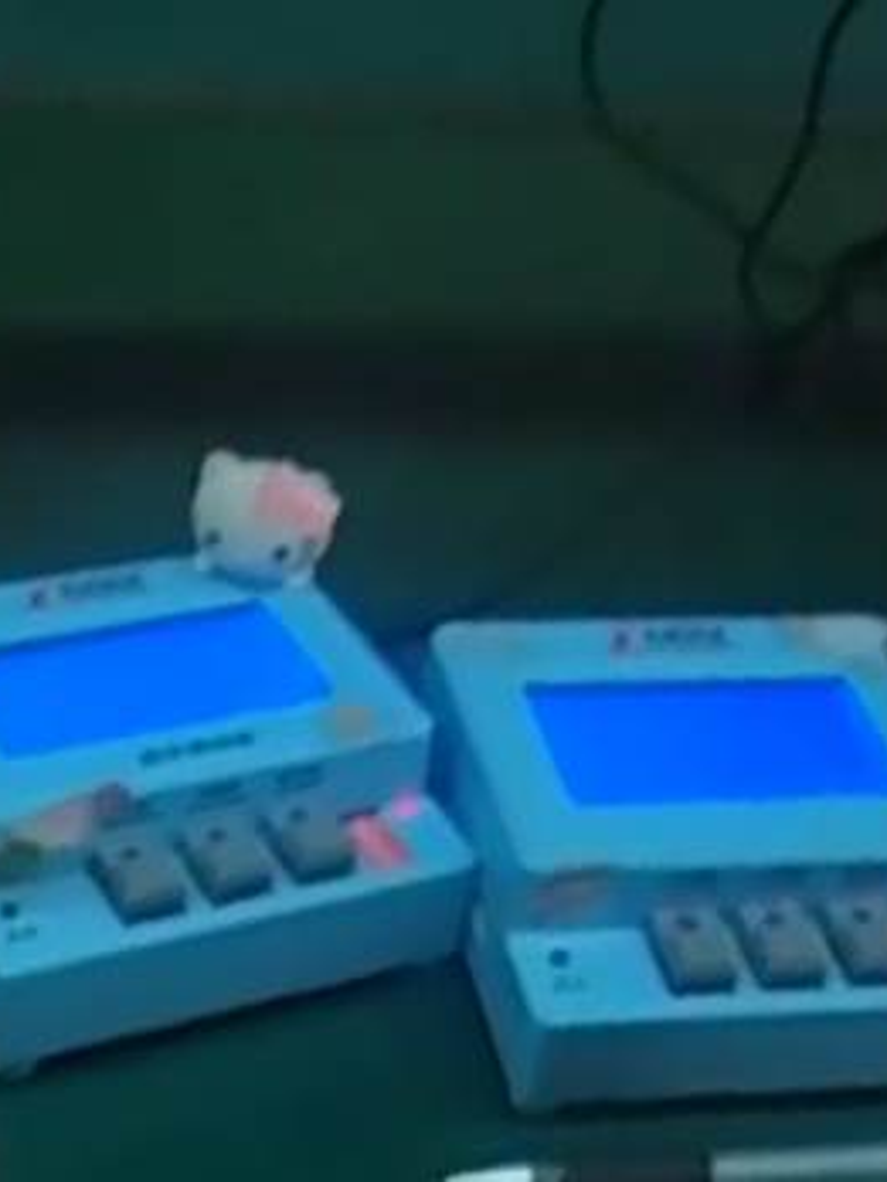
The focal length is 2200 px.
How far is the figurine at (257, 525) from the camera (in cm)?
47.3
